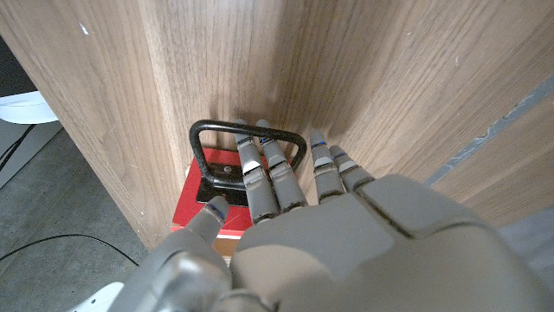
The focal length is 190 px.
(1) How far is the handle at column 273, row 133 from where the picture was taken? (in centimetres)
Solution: ~14.5 centimetres
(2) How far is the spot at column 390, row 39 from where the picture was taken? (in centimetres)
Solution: ~15.0 centimetres
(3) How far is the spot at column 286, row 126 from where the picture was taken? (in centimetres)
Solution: ~20.6 centimetres
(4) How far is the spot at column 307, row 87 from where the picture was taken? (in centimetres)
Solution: ~17.6 centimetres
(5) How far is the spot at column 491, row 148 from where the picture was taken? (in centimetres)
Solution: ~23.5 centimetres
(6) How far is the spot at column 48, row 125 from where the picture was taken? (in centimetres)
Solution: ~103.2 centimetres
